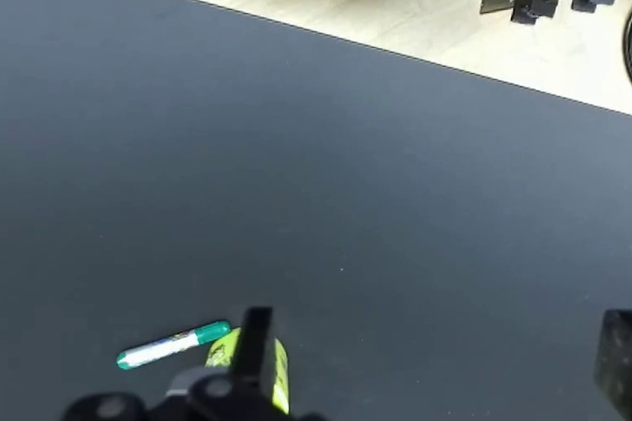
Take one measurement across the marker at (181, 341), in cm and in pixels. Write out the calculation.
Actual size ≈ 11.9 cm
Opposite edges: (117, 363), (229, 326)
Size in pixels = √((229 - 117)² + (363 - 326)²) = 118 px
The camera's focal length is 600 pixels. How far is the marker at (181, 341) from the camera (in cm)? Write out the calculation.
Distance from the camera = focal length × actual size / size in pixels = 600 × 11.9 / 118 = 60.5 cm
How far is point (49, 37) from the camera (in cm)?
52.7
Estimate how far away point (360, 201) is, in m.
0.595
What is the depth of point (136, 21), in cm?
52.8
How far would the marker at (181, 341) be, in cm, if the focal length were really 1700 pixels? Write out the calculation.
Distance from the camera = focal length × actual size / size in pixels = 1700 × 11.9 / 118 = 171.4 cm
